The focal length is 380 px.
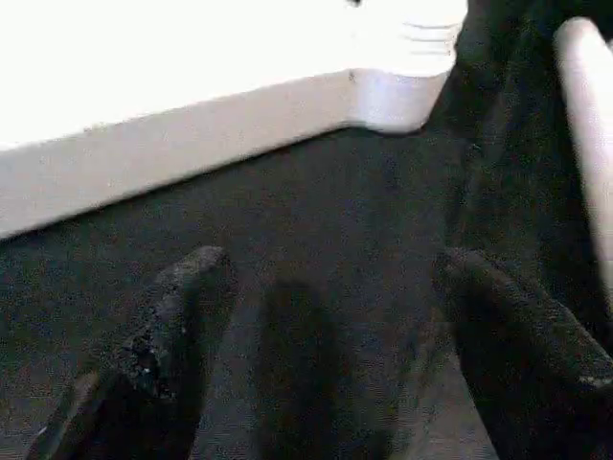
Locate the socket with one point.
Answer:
(402,91)

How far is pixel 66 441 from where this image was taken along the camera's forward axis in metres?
0.048

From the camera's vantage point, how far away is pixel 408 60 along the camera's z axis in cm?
17.6
